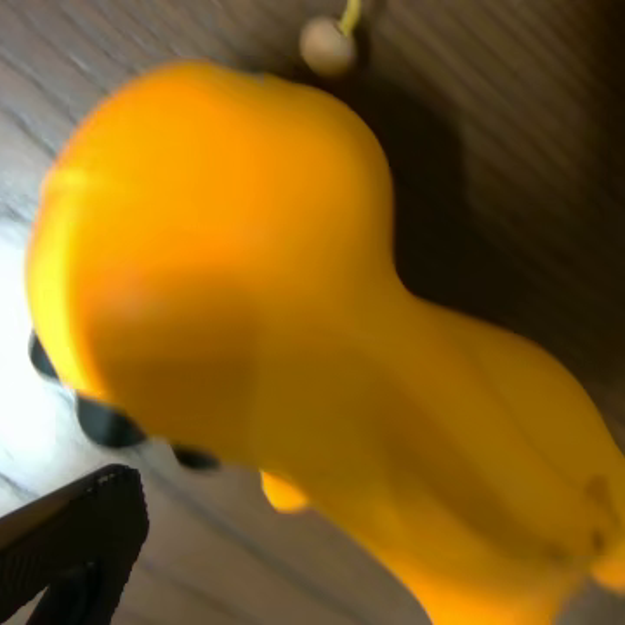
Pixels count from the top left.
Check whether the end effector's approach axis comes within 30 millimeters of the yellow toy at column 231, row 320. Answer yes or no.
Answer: no
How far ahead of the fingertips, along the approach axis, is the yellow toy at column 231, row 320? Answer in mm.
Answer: about 7 millimeters
